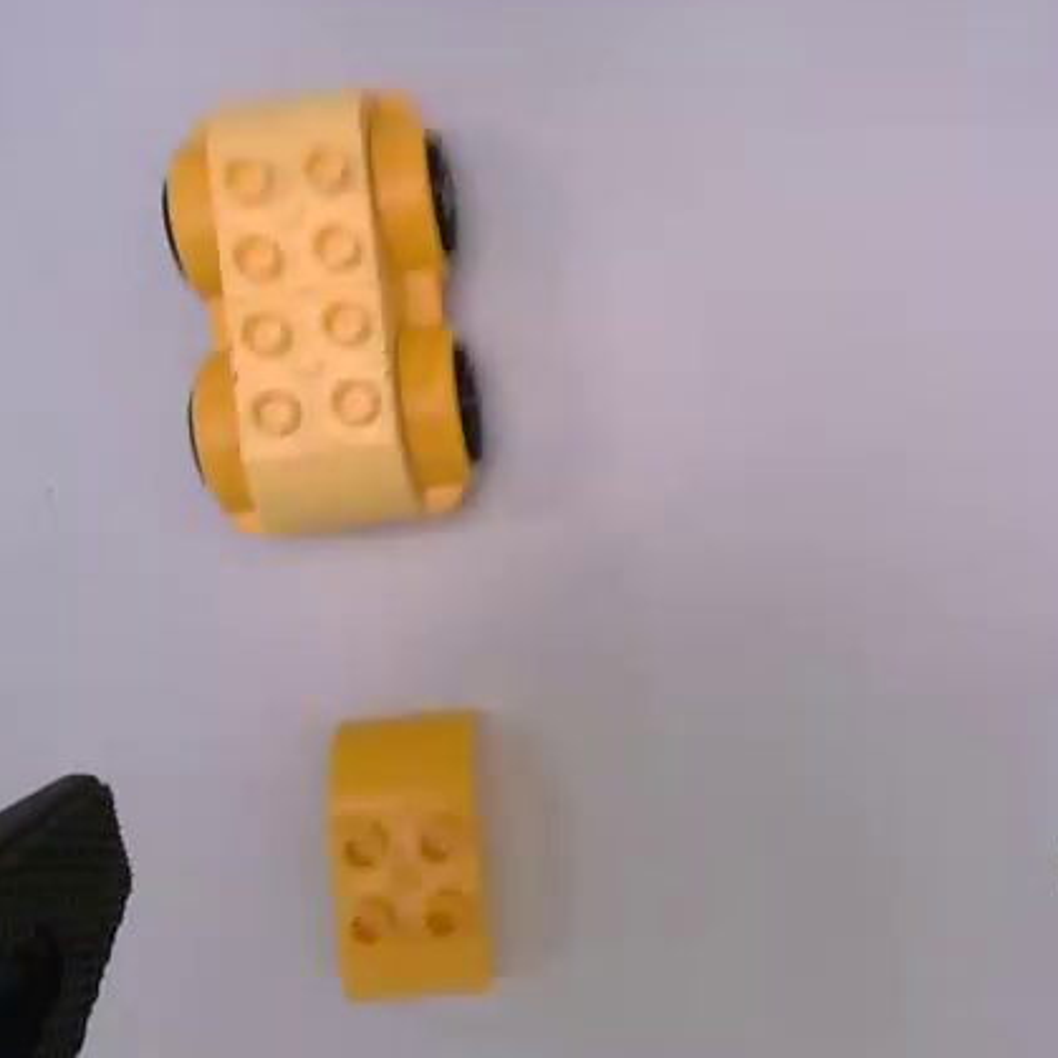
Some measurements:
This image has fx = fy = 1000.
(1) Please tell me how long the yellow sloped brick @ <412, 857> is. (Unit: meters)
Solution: 0.058 m
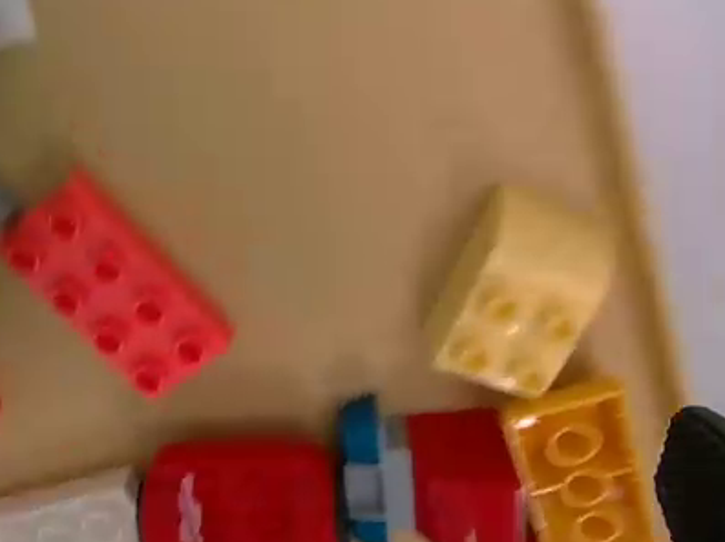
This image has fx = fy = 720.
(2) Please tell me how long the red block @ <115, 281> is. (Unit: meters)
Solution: 0.063 m
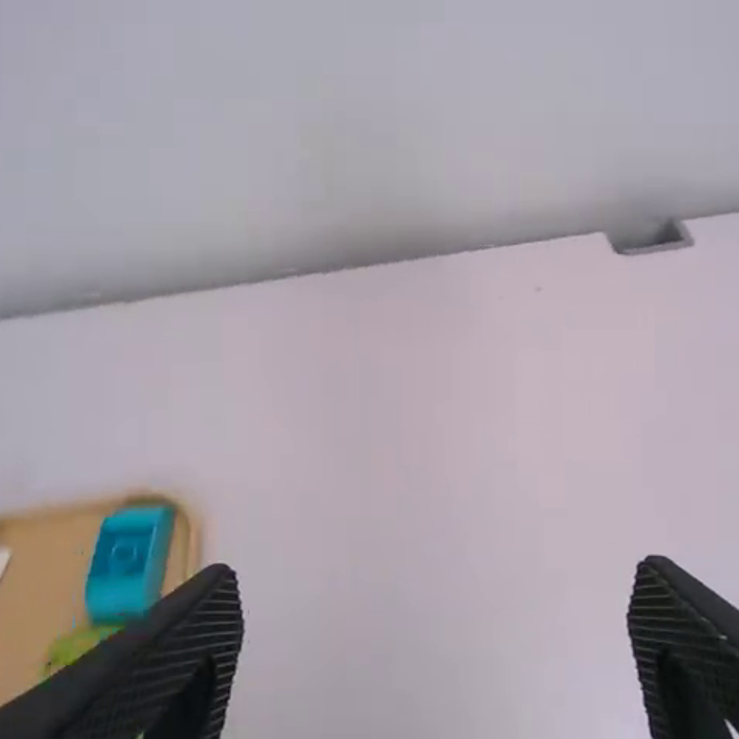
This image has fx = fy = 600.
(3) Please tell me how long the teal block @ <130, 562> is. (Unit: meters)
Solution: 0.061 m
